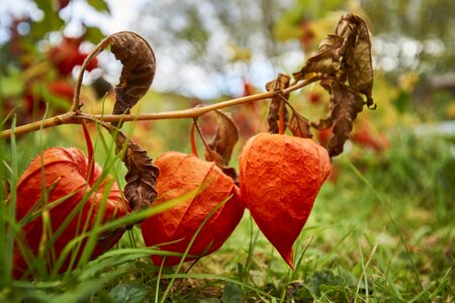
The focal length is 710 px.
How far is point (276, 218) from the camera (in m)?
0.297
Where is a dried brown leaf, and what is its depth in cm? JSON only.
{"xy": [357, 55], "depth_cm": 33.1}
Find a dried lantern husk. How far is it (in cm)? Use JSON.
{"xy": [281, 185], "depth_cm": 29.6}
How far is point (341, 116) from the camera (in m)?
0.338
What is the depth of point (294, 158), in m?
0.300
